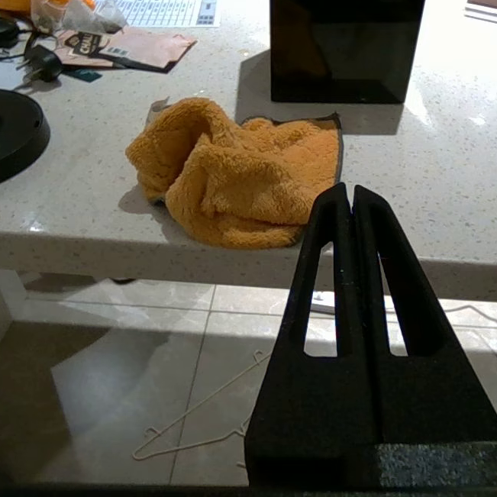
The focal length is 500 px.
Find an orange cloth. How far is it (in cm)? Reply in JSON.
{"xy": [237, 177], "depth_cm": 29.9}
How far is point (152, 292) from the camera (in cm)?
146.3
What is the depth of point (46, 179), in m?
0.362
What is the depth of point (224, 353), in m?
1.326
